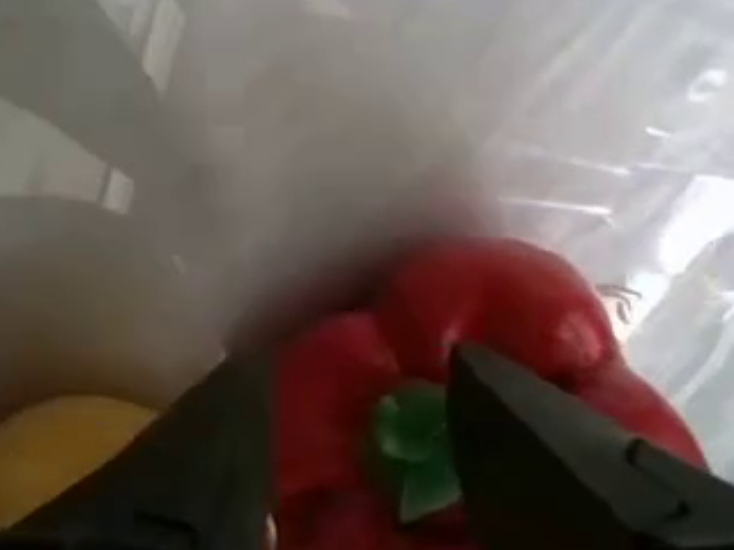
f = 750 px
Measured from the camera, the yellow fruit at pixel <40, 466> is 0.109 m away.
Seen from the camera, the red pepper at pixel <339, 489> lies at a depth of 0.120 m.
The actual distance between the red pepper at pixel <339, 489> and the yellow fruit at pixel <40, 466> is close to 0.046 m.
